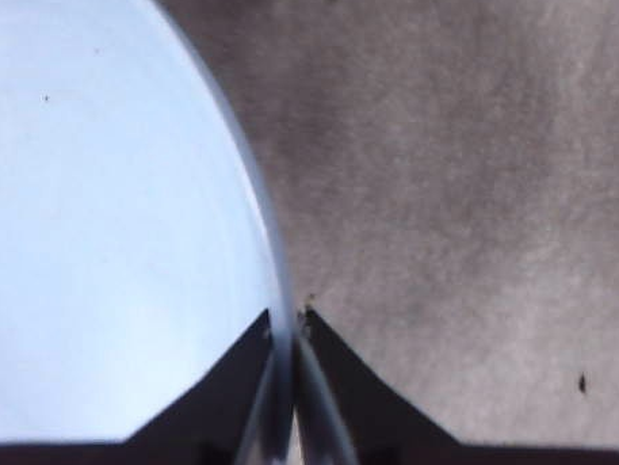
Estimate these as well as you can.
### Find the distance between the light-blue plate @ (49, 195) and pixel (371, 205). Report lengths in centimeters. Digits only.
11.5

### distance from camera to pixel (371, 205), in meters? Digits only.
0.234

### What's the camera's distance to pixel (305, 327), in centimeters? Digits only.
11.9

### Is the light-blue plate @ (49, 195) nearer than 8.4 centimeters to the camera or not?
No

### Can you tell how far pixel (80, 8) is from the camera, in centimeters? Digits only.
14.4

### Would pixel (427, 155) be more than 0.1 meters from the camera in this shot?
Yes

